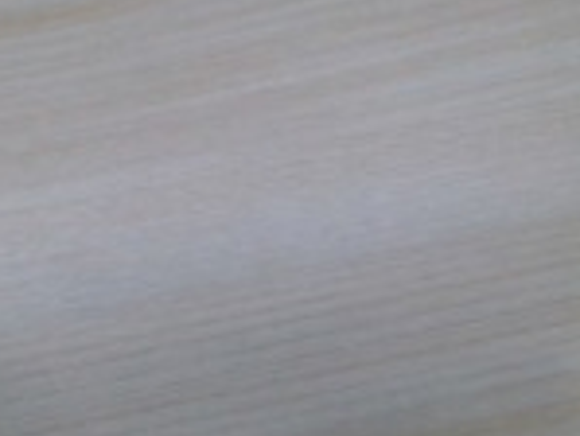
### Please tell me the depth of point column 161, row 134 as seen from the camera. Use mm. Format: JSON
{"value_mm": 149}

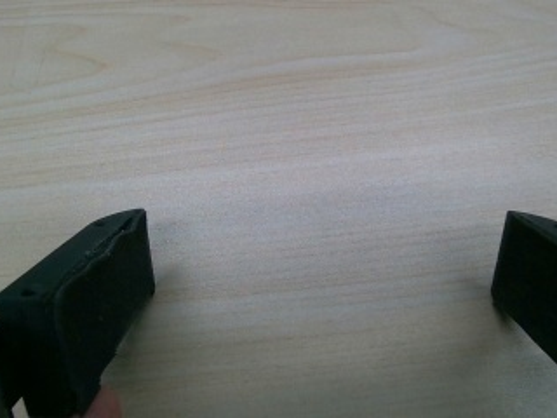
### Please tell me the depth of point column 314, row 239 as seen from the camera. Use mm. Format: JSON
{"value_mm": 108}

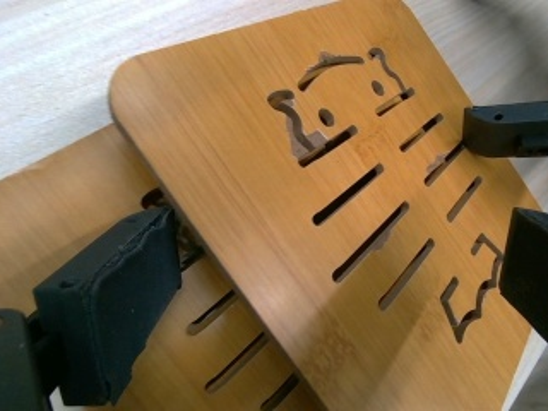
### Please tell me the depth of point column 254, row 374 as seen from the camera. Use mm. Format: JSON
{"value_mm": 100}

